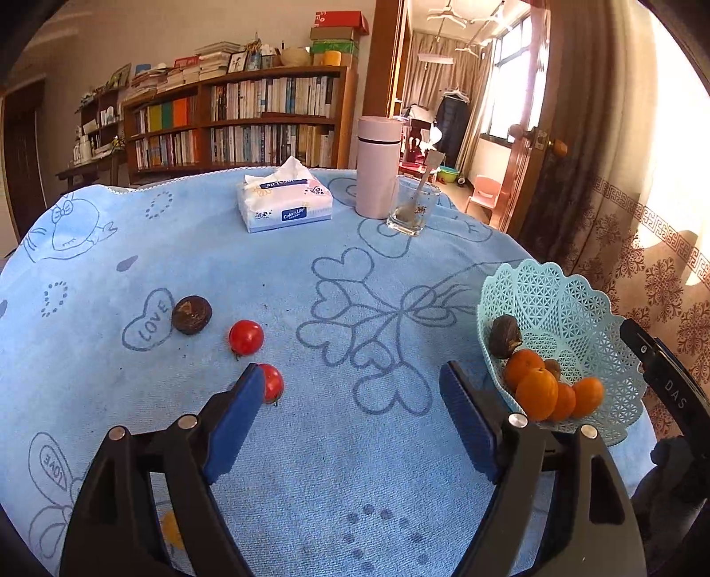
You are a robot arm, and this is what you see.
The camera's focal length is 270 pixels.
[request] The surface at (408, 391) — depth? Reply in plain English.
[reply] Roughly 19.9 centimetres.
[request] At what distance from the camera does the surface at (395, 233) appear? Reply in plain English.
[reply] 38.0 centimetres from the camera.
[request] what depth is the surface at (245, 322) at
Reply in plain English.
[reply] Maybe 20.1 centimetres.
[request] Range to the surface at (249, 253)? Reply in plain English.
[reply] Its depth is about 30.5 centimetres.
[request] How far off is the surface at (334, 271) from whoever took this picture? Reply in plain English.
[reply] 29.9 centimetres or so.
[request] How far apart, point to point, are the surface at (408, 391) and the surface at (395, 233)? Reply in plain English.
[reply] They're about 24.2 centimetres apart.
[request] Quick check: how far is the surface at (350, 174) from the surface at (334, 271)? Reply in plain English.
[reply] approx 29.5 centimetres
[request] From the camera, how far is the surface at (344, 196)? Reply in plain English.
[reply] The surface at (344, 196) sits about 46.6 centimetres away.
